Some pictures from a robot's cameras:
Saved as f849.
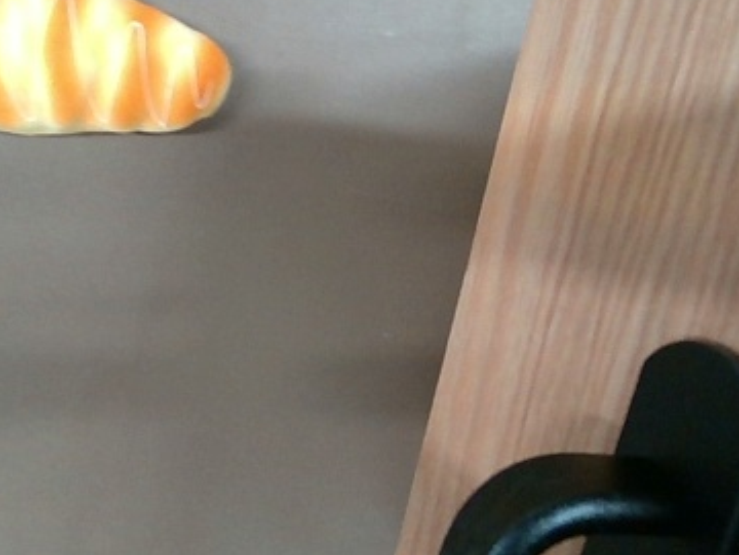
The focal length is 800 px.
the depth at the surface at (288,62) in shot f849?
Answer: 0.35 metres
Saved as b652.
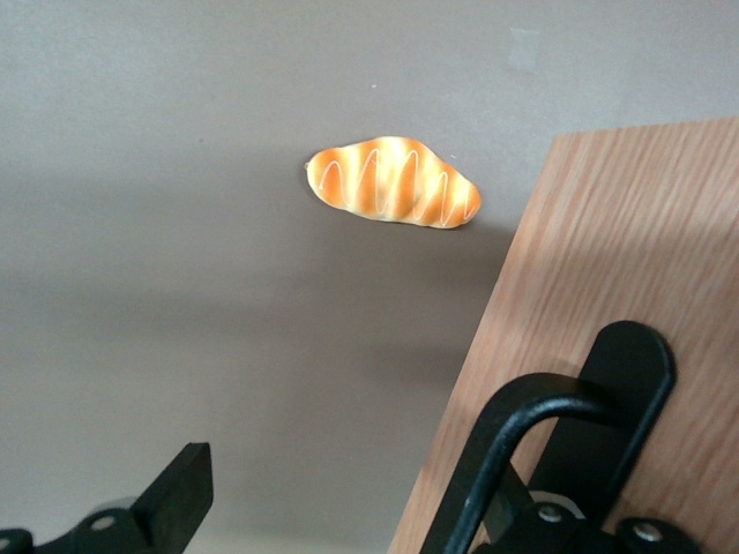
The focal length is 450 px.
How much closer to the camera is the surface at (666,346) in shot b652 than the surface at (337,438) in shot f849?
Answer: 0.29 metres
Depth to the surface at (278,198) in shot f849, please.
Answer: 0.36 metres
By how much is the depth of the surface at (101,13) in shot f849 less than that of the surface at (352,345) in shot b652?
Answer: 0.10 metres
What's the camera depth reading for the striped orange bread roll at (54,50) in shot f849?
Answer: 0.29 metres
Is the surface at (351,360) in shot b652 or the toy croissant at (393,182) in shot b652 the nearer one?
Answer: the toy croissant at (393,182) in shot b652
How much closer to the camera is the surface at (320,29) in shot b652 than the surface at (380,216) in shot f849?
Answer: 0.06 metres
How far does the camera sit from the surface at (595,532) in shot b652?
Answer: 0.10 metres
